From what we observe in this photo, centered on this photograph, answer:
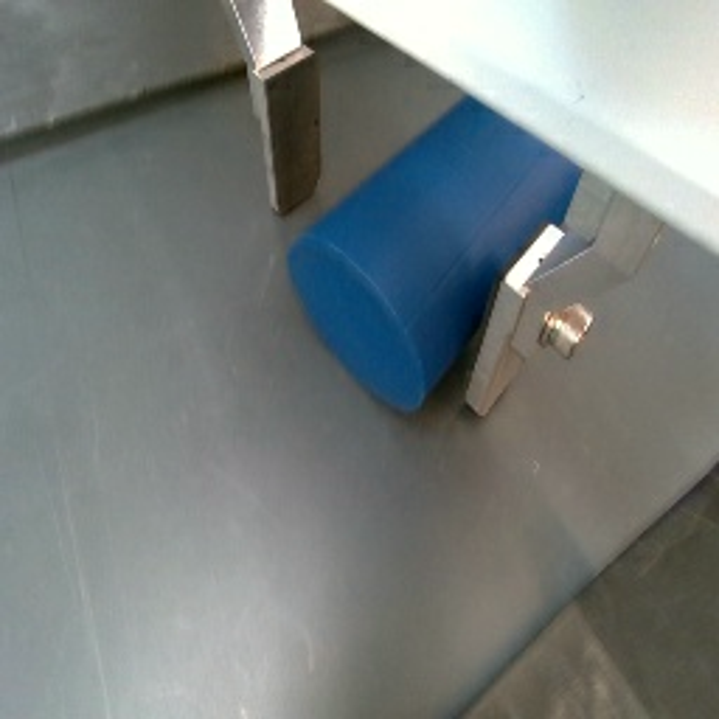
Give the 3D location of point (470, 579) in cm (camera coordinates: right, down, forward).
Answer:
(3.0, 4.1, 11.1)

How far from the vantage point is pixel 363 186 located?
0.434 feet

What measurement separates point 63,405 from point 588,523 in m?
0.152

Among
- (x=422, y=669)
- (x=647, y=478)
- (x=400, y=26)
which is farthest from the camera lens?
(x=647, y=478)

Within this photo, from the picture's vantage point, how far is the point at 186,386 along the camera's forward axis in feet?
0.437

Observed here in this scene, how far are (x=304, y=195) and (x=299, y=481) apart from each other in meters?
0.088

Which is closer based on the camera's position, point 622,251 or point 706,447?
point 622,251

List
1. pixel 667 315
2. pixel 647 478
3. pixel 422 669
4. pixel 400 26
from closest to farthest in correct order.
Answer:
pixel 400 26
pixel 422 669
pixel 647 478
pixel 667 315

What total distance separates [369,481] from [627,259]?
0.239 feet

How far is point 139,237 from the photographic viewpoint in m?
0.161

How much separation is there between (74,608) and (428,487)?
0.091m

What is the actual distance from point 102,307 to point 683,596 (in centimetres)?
16.9

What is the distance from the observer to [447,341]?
114mm

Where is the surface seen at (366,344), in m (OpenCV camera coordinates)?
(0.004, -0.004, 0.122)

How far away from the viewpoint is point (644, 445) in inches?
5.07

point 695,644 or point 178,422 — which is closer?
point 695,644

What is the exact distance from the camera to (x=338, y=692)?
0.099m

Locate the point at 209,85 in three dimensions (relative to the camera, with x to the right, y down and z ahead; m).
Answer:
(-0.066, -0.097, 0.204)

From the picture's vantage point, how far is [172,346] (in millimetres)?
140

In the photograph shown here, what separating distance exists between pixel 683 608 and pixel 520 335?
0.053 m

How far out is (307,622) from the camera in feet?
0.346

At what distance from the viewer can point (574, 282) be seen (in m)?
0.094

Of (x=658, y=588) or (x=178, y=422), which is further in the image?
(x=178, y=422)
